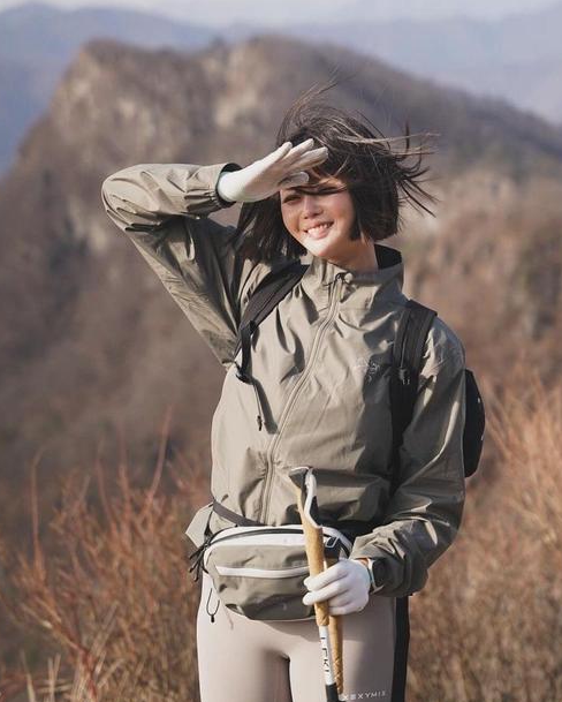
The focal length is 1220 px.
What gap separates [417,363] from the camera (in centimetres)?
236

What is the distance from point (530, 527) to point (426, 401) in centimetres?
403

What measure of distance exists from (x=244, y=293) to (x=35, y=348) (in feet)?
237

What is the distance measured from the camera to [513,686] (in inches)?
214

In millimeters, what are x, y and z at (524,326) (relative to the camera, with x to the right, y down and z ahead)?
(8958, -889, 45052)

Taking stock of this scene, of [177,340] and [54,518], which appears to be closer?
[54,518]

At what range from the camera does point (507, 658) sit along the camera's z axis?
217 inches

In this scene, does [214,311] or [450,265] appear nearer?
[214,311]

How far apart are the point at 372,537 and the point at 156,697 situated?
101 inches

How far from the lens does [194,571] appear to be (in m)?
2.55

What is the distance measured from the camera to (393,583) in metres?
2.27

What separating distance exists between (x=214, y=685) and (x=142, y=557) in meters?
2.31

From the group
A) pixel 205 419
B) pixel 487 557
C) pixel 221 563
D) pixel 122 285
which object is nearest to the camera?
pixel 221 563

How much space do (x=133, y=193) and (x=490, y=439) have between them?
21.7 meters

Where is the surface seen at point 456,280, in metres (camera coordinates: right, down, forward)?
(6.97, -2.79, 48.59)

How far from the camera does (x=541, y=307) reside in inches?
1799

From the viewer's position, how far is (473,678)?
203 inches

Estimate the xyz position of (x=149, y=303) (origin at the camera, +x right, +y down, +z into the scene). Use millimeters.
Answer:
(-7727, -2767, 71679)

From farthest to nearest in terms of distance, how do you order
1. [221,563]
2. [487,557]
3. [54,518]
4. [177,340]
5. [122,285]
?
1. [122,285]
2. [177,340]
3. [487,557]
4. [54,518]
5. [221,563]

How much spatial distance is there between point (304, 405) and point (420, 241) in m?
51.8

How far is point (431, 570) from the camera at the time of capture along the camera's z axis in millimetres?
5108

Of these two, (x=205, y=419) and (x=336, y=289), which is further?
(x=205, y=419)

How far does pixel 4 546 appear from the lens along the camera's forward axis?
15.8ft
